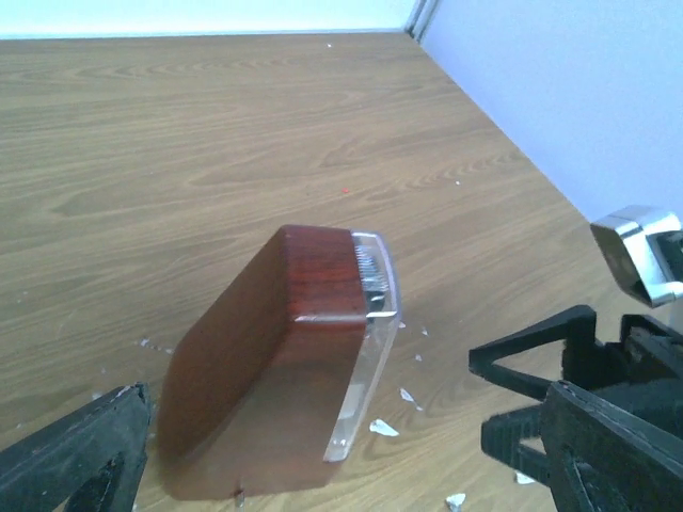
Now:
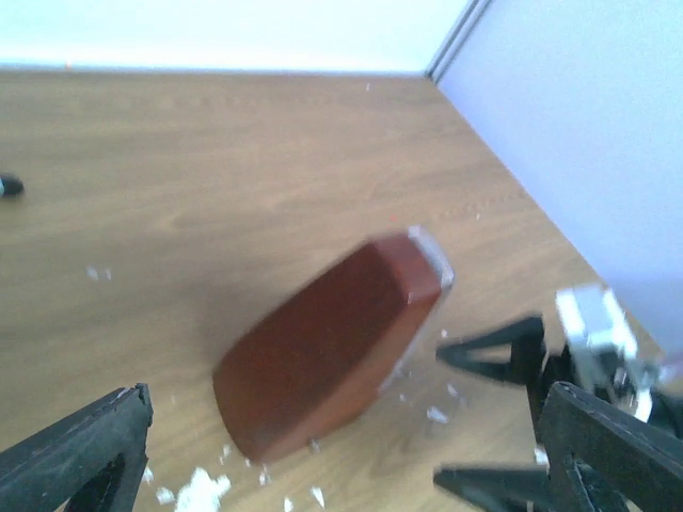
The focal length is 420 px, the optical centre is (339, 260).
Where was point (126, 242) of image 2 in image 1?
out of view
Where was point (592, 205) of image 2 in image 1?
[603, 161]
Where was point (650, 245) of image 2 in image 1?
[676, 205]
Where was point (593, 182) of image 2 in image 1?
[602, 134]
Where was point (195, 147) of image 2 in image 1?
[99, 122]
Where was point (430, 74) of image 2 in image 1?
[410, 29]
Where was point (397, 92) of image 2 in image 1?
[365, 49]
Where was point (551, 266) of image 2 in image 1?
[550, 237]
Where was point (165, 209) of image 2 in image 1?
[48, 194]
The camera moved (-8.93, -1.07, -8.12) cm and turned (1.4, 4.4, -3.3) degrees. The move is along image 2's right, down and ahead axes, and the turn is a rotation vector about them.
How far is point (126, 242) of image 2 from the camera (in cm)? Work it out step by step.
Same point in image 1: out of view, so can't triangulate
Estimated depth: about 36.0 cm
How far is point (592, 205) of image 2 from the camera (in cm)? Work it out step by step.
Same point in image 1: (603, 161)
Lens distortion: small
Corrected for the turn = (603, 161) rotated by (-1.4, -4.4, 3.3) degrees = (563, 190)
Disparity in x = 563 - 592 = -29 px
Pixels from centre = 563 - 339 = 224 px
Depth = (focal length * move right - pixels from centre * move ahead) / disparity = (420 * (-8.93) - 224 * (-8.12)) / (-29) = (-3750.6 - (-1818.88)) / (-29) = -1931.72 / (-29) = 66.6 cm
